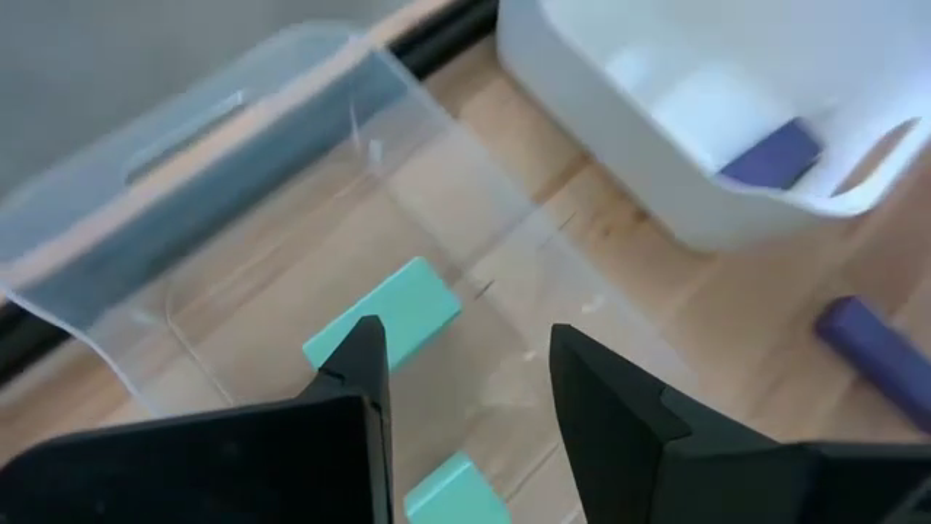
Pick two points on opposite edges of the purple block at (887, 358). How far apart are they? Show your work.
Physical span ≈ 2.7 cm
Edge pixels: (869, 379), (906, 338)
Span in the image = √((906 - 869)² + (379 - 338)²) = 55 px
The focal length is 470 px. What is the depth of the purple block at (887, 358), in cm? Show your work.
Depth = focal length · physical span / span in the image = 470 · 2.7 / 55 = 23.1 cm
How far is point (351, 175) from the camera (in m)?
0.239
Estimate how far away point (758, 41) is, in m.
0.275
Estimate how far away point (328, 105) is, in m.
0.205
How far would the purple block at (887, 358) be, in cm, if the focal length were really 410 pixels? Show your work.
Depth = focal length · physical span / span in the image = 410 · 2.7 / 55 = 20.1 cm
